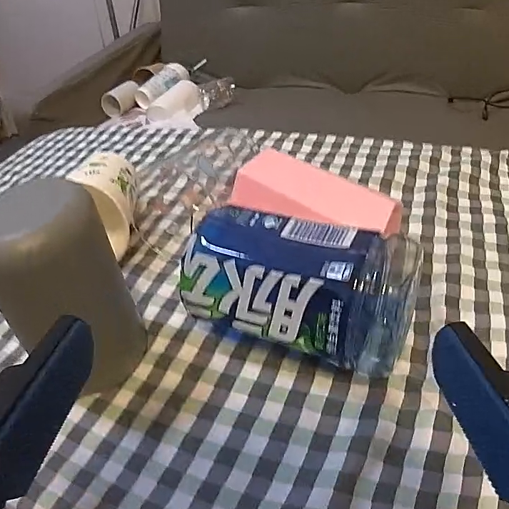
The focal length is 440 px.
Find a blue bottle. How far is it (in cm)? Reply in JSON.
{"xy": [314, 287], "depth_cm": 18.3}
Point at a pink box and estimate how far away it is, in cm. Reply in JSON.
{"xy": [278, 184], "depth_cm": 26.2}
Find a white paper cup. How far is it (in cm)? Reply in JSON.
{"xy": [171, 74], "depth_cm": 113.9}
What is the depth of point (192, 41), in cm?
121.1
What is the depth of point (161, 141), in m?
0.466
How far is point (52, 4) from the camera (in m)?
1.479
